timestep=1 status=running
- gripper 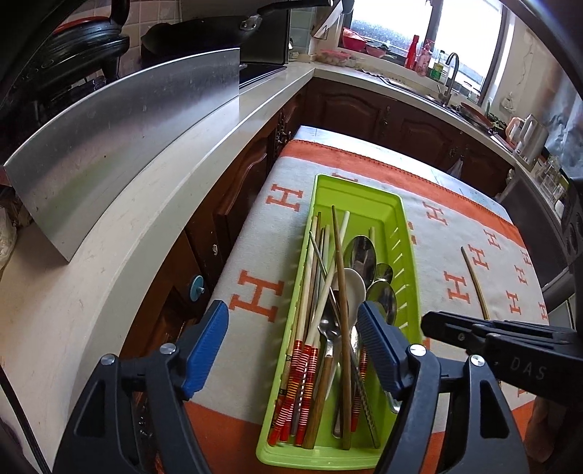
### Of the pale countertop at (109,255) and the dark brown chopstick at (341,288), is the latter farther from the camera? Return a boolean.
True

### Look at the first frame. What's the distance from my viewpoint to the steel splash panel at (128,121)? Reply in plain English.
Estimated at 4.9 inches.

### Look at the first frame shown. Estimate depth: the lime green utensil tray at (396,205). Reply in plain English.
The depth is 10.8 inches.

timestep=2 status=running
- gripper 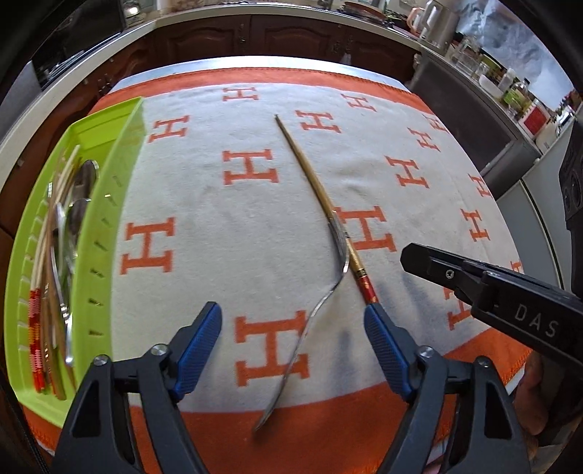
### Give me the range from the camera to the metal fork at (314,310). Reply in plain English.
Estimated at 5.7 inches.

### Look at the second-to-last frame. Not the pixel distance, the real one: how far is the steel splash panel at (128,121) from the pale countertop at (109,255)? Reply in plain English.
roughly 4.3 inches

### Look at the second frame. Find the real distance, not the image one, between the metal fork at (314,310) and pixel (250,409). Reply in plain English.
Around 3.2 inches.

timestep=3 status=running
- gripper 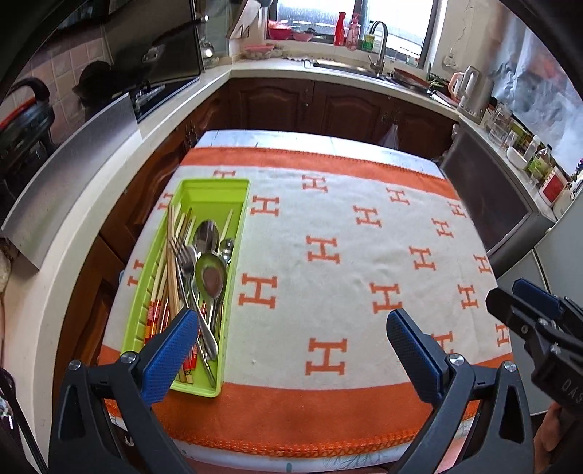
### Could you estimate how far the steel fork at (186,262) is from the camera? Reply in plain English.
Maybe 10.3 inches.

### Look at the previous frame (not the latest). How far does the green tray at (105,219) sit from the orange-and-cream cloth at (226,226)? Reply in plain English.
Close to 3.8 inches.

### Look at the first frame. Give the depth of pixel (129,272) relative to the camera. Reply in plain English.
Its depth is about 4.6 inches.

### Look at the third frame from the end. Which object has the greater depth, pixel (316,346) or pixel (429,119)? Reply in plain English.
Farther: pixel (429,119)

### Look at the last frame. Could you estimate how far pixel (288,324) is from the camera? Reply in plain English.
The camera is 10.2 inches from pixel (288,324).

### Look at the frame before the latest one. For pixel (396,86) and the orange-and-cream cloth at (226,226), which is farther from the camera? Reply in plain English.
Pixel (396,86) is the more distant one.

